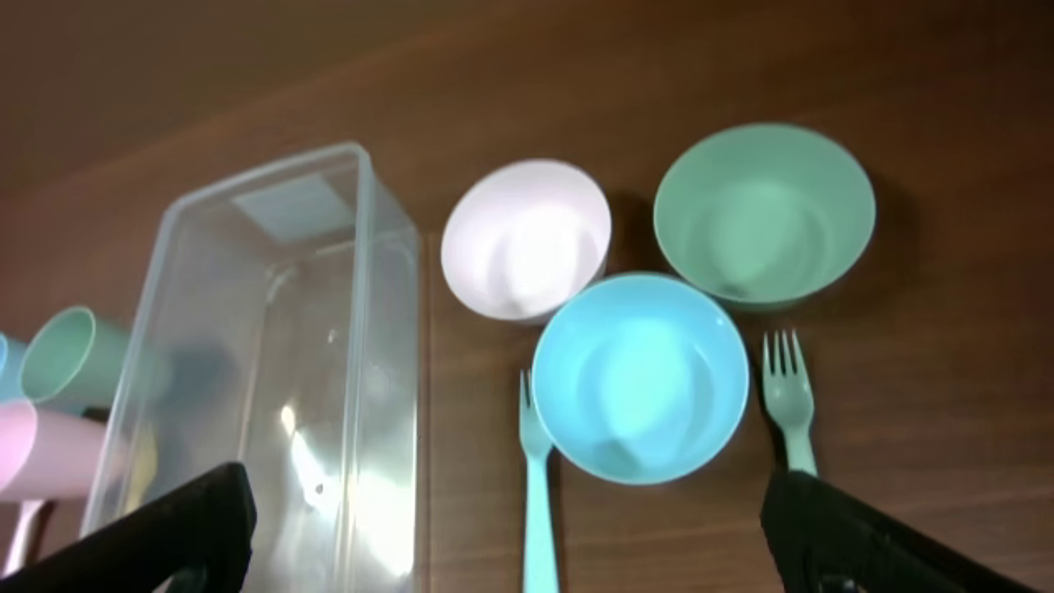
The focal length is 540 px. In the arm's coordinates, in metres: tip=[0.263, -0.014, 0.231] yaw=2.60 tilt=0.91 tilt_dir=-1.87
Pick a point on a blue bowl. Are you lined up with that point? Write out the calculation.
Blue bowl: at (643, 373)
Going straight down, the gripper lands at: (649, 532)
Offset right in the picture ≈ 0.005 m
Offset up in the picture ≈ 0.093 m
Picture right, in the arm's axes = (cos(yaw), sin(yaw)) = (cos(2.60), sin(2.60)) = (-0.857, 0.516)
Picture up, in the arm's axes = (-sin(yaw), cos(yaw)) = (-0.516, -0.857)
Move = offset right * picture right + offset up * picture up = 0.005 * (-0.857, 0.516) + 0.093 * (-0.516, -0.857) = (-0.052, -0.077) m
New position = tip + move = (0.263, -0.014) + (-0.052, -0.077) = (0.211, -0.091) m
Length of the move = sqrt((-0.052)^2 + (-0.077)^2) = 0.093 m
Lined up (within 0.02 m)? 0.093 >= 0.02, so no
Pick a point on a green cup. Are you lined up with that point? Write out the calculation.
Green cup: at (74, 381)
Going straight down, the gripper lands at: (649, 532)
Offset right in the picture ≈ -0.400 m
Offset up in the picture ≈ 0.100 m
Picture right, in the arm's axes = (cos(yaw), sin(yaw)) = (cos(2.60), sin(2.60)) = (-0.857, 0.516)
Picture up, in the arm's axes = (-sin(yaw), cos(yaw)) = (-0.516, -0.857)
Move = offset right * picture right + offset up * picture up = -0.400 * (-0.857, 0.516) + 0.100 * (-0.516, -0.857) = (0.291, -0.292) m
New position = tip + move = (0.263, -0.014) + (0.291, -0.292) = (0.554, -0.306) m
Length of the move = sqrt(0.291^2 + (-0.292)^2) = 0.412 m
Lined up (within 0.02 m)? 0.412 >= 0.02, so no
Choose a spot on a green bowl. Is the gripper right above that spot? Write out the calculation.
Green bowl: at (766, 195)
Going straight down, the gripper lands at: (649, 532)
Offset right in the picture ≈ 0.100 m
Offset up in the picture ≈ 0.211 m
Picture right, in the arm's axes = (cos(yaw), sin(yaw)) = (cos(2.60), sin(2.60)) = (-0.857, 0.516)
Picture up, in the arm's axes = (-sin(yaw), cos(yaw)) = (-0.516, -0.857)
Move = offset right * picture right + offset up * picture up = 0.100 * (-0.857, 0.516) + 0.211 * (-0.516, -0.857) = (-0.195, -0.129) m
New position = tip + move = (0.263, -0.014) + (-0.195, -0.129) = (0.068, -0.143) m
Length of the move = sqrt((-0.195)^2 + (-0.129)^2) = 0.234 m
Lined up (within 0.02 m)? 0.234 >= 0.02, so no
